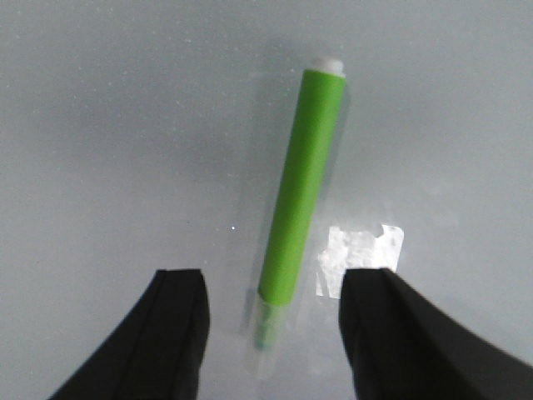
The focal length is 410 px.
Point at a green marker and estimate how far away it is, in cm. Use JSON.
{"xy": [322, 81], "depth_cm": 14.4}
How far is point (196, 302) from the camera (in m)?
0.10
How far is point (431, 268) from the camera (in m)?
0.17
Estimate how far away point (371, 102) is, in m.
0.16
